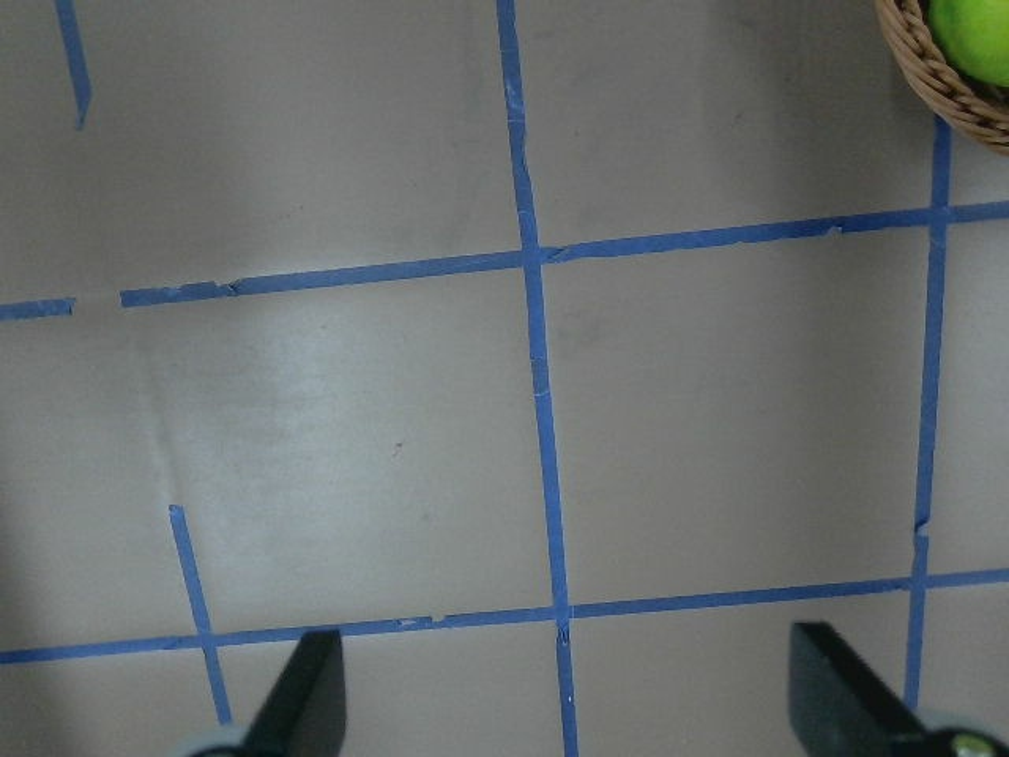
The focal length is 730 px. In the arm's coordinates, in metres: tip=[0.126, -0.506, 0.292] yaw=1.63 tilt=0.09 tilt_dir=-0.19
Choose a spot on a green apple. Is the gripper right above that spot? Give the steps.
Green apple: pixel (978, 30)
Where the gripper would land: (538, 377)
Offset right in the picture ≈ 0.202 m
Offset up in the picture ≈ 0.173 m
Picture right, in the arm's axes = (cos(yaw), sin(yaw)) = (cos(1.63), sin(1.63)) = (-0.059, 0.998)
Picture up, in the arm's axes = (-sin(yaw), cos(yaw)) = (-0.998, -0.059)
Move = offset right * picture right + offset up * picture up = 0.202 * (-0.059, 0.998) + 0.173 * (-0.998, -0.059) = (-0.185, 0.191) m
Goal = tip + move = (0.126, -0.506) + (-0.185, 0.191) = (-0.059, -0.315) m
Length of the move = sqrt((-0.185)^2 + 0.191^2) = 0.266 m
Lined up (within 0.02 m)? 0.266 >= 0.02, so no
